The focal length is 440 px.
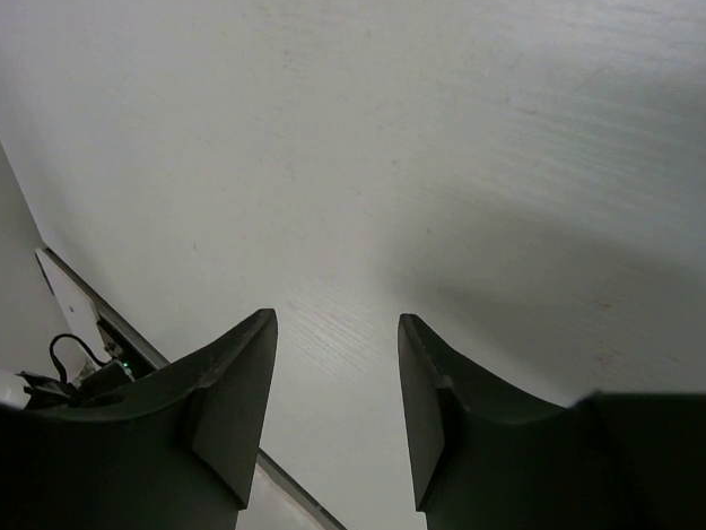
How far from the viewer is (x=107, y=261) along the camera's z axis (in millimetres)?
484

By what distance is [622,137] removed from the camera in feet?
0.378

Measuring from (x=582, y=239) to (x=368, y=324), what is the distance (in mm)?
114

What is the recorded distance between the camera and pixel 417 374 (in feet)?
0.352

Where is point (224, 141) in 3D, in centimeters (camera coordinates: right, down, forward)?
(-6.9, -6.6, 23.8)

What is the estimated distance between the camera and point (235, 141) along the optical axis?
23.1 cm

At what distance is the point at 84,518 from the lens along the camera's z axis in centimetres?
5.1

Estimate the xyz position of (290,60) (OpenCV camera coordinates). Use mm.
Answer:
(-25, -84, 182)

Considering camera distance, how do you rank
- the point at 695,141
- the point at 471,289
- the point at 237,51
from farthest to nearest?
the point at 237,51
the point at 471,289
the point at 695,141

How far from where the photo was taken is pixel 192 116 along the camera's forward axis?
249 millimetres

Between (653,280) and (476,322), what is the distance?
0.212ft

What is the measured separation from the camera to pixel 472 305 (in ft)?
0.562

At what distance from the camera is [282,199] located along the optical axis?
0.225m

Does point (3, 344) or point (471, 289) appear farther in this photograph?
point (3, 344)

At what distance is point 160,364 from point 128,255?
153mm

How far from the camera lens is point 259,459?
0.423 meters

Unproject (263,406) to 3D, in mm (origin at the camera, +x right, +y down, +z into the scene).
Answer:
(-27, 43, 132)

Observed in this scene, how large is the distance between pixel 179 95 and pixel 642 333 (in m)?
0.248

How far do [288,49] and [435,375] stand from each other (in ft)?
0.487

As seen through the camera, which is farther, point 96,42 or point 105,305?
point 105,305

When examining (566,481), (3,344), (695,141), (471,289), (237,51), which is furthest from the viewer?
(3,344)

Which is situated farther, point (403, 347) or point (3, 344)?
point (3, 344)

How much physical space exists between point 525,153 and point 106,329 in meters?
0.625
